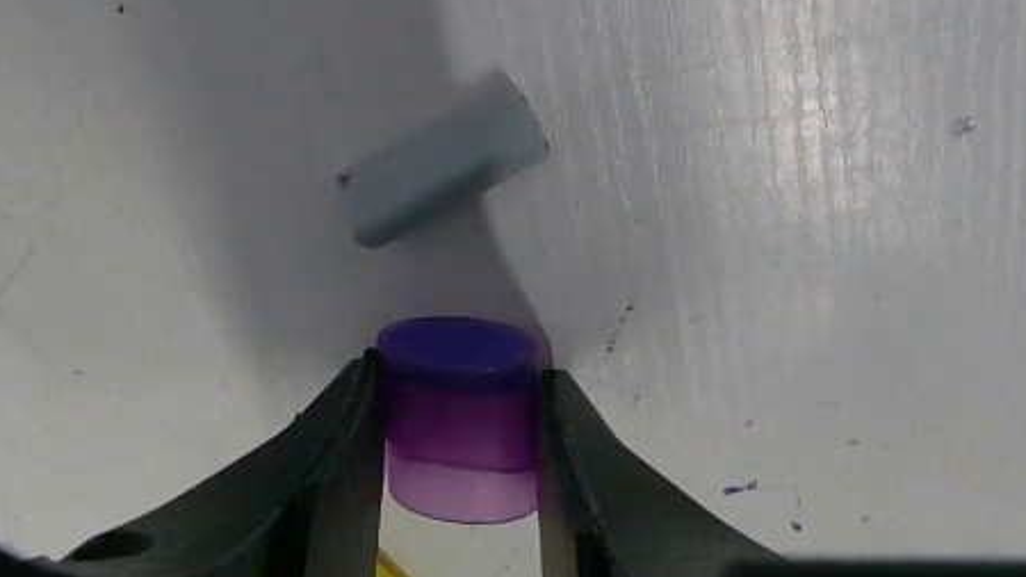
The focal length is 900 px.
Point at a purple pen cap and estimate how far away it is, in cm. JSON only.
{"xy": [463, 427], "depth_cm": 13.7}
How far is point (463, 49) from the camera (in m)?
0.125
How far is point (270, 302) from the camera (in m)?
0.144
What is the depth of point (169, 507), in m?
0.087
